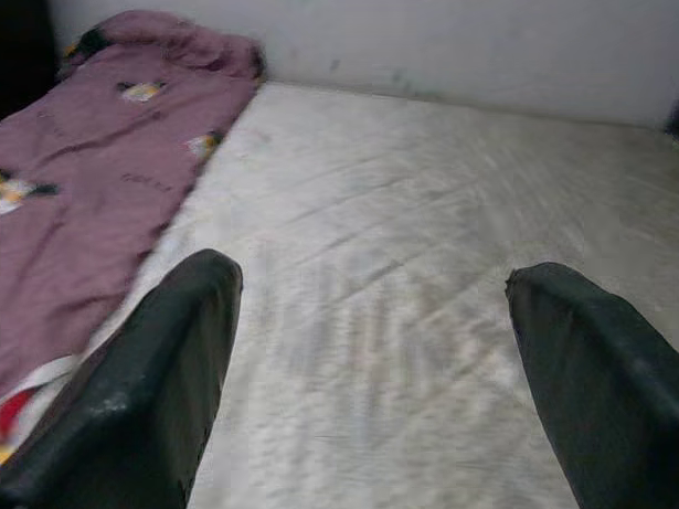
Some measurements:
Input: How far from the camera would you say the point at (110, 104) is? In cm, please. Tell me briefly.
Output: The point at (110, 104) is at a depth of 98.4 centimetres.
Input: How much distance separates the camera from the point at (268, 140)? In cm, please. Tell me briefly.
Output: The distance from the camera to the point at (268, 140) is 99.8 centimetres.
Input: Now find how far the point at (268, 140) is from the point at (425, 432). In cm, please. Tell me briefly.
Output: A string stretched from the point at (425, 432) to the point at (268, 140) would measure 72.3 centimetres.
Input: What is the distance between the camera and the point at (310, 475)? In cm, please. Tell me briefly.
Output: The distance from the camera to the point at (310, 475) is 43.6 centimetres.
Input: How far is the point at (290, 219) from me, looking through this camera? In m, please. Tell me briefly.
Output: The point at (290, 219) lies at roughly 0.771 metres from the camera.
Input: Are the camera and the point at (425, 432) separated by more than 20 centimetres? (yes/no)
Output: Yes.
